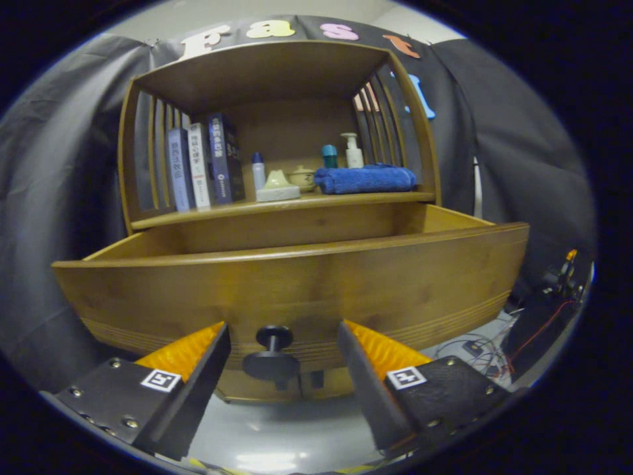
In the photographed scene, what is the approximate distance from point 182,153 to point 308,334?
0.517 meters

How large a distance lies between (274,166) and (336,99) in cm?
34.8

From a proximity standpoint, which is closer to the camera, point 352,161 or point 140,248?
point 140,248

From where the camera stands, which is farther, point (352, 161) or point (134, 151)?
point (352, 161)

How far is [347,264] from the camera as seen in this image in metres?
0.133

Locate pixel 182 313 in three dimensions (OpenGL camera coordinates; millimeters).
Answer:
(-97, -64, -128)

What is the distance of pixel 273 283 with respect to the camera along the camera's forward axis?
130 millimetres

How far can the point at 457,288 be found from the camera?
0.154 m

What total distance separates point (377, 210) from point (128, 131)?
0.536 meters

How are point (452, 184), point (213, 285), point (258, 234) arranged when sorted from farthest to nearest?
point (452, 184) > point (258, 234) > point (213, 285)

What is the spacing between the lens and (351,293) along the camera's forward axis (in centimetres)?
13.9

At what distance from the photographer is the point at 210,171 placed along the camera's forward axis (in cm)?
46.5

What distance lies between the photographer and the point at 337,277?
0.439ft

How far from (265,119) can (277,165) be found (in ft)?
0.610

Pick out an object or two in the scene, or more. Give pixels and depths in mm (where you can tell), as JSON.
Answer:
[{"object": "countertop", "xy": [228, 210], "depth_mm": 295}, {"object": "brown wooden cabinet", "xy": [281, 72]}, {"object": "small cream lidded pot", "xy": [301, 178], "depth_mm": 524}, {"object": "wooden drawer", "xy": [294, 284], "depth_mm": 132}, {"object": "blue cap", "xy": [257, 158], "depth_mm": 519}, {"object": "folded blue towel", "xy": [364, 179], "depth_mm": 356}]

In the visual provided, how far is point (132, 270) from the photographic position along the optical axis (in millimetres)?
114

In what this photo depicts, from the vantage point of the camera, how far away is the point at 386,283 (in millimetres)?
140

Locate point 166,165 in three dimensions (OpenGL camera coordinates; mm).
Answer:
(-344, 204, -393)
